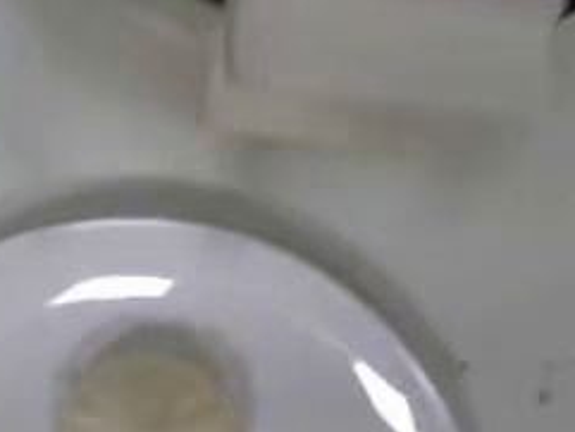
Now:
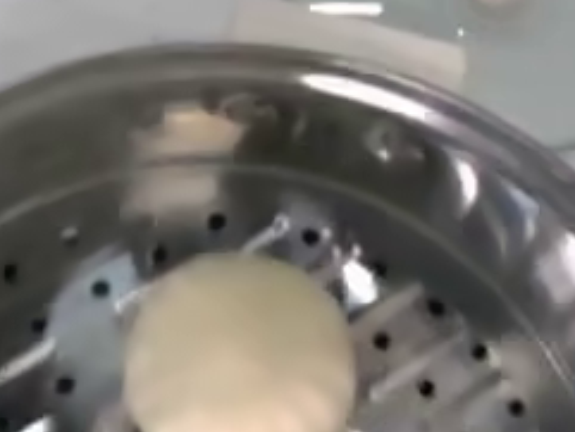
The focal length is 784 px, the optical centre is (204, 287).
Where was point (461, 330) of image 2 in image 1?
out of view
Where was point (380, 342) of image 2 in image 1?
out of view
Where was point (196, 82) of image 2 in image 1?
out of view
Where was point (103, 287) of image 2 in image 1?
out of view
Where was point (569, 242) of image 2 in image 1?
out of view
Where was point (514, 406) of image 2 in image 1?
out of view
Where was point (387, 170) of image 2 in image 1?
out of view
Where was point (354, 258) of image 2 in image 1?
out of view
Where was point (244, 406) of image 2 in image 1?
out of view
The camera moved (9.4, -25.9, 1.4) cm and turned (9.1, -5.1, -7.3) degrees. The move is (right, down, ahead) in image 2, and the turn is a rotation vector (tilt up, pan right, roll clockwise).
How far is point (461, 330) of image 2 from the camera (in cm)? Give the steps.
Same point in image 1: out of view, so can't triangulate
Estimated depth ≈ 28.2 cm
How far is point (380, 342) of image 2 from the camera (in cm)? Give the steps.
Same point in image 1: out of view, so can't triangulate
Estimated depth ≈ 28.0 cm
